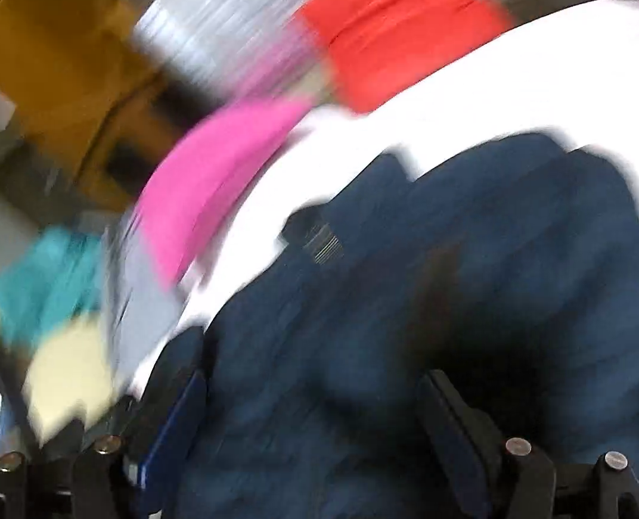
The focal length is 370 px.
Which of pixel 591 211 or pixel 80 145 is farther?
pixel 80 145

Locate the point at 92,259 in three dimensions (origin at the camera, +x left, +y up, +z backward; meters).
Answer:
(0.589, 0.004, -0.823)

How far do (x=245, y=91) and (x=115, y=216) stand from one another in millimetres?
602

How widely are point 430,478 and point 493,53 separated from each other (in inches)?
21.75

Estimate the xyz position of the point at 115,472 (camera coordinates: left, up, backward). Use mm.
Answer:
(47, -49, -64)

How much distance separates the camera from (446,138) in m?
0.387

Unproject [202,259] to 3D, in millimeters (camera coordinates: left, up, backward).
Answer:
(238, 1, -723)

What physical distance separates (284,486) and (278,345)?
0.146m

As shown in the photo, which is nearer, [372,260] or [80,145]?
[372,260]

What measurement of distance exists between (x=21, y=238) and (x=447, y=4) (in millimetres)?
4122

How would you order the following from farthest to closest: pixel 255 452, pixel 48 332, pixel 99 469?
1. pixel 48 332
2. pixel 255 452
3. pixel 99 469

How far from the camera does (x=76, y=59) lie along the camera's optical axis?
738 mm

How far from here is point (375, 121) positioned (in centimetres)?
57.2

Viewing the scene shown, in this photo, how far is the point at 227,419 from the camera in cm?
32.3

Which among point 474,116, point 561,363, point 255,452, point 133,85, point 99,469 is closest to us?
point 99,469

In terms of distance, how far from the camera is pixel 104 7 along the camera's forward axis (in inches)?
30.91

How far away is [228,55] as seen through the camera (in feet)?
2.858

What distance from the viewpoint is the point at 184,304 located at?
719 mm

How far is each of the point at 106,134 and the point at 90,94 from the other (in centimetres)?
13.5

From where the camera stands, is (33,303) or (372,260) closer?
(372,260)

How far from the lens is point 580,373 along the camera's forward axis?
0.130 m

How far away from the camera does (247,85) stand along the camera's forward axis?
0.941 m

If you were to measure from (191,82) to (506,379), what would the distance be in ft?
3.546
